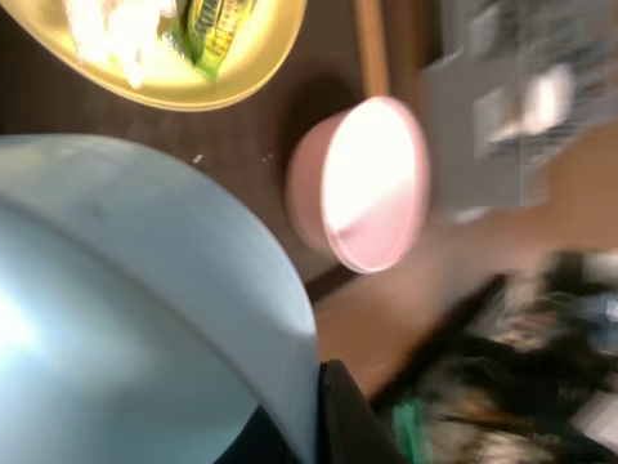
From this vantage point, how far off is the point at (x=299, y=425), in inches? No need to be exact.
3 in
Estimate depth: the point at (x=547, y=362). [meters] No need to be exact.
0.41 m
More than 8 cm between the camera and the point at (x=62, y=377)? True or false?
True
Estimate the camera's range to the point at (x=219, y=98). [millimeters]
232 mm
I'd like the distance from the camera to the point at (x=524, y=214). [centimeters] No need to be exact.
70 cm
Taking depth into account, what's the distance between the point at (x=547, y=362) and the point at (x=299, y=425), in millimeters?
435 mm
